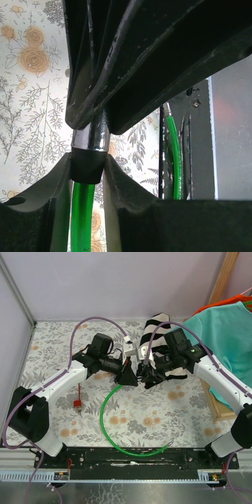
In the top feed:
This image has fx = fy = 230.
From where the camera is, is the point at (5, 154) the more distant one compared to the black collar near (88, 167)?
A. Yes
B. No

A

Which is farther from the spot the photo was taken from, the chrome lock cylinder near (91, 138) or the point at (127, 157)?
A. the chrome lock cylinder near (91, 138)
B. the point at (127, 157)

B

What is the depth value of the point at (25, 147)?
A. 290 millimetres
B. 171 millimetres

A

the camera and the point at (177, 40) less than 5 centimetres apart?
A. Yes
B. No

B

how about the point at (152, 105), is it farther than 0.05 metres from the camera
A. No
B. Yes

B

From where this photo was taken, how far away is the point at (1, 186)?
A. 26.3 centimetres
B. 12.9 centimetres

A

